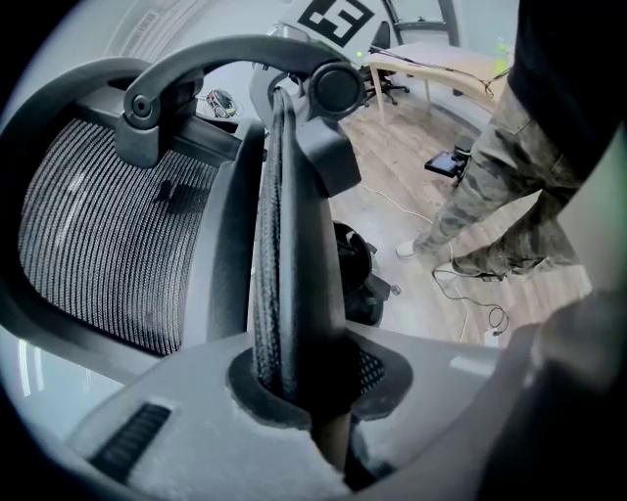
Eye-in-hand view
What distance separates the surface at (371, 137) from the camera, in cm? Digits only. 129.1
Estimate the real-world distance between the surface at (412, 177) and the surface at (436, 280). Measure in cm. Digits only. 80.1
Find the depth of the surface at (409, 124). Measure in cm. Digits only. 110.7
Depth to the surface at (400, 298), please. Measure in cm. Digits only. 83.7
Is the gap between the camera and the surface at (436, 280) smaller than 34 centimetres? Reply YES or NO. NO
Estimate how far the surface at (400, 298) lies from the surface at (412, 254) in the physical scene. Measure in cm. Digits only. 29.7
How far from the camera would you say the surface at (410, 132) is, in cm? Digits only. 107.8
